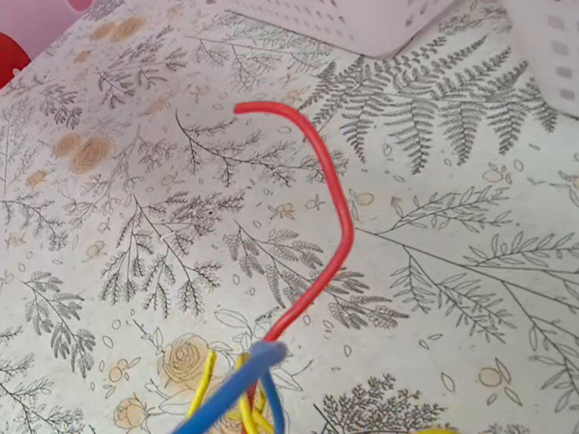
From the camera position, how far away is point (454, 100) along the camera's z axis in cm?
33.4

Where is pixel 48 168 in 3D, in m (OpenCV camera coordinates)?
(-0.206, -0.042, 0.425)

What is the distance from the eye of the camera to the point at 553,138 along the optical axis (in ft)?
0.98

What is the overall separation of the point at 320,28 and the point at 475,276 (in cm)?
19.5

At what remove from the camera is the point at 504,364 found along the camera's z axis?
0.757 feet

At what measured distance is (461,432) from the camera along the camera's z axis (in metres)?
0.22

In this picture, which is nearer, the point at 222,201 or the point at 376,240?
the point at 376,240

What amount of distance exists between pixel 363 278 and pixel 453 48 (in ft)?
0.52

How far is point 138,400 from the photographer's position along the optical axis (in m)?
0.25

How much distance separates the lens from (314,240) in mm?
294

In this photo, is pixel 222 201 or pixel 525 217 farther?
pixel 222 201

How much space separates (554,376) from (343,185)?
13.3 centimetres

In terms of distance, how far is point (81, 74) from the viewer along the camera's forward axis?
0.52 m

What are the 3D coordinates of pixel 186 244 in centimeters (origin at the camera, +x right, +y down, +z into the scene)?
(-6.3, 1.5, 31.9)

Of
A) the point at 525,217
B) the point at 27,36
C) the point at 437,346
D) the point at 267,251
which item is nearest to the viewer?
the point at 437,346

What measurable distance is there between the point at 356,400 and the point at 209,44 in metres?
0.33

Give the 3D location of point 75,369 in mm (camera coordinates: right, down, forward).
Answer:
(-120, 81, 276)

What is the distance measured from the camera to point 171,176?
364 mm

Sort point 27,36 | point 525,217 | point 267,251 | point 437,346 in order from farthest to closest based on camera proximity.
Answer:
point 27,36 → point 267,251 → point 525,217 → point 437,346

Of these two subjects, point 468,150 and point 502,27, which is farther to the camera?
point 502,27

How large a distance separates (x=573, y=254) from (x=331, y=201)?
0.11m

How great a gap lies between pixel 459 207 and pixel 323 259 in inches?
2.51

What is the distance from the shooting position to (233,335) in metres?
0.27
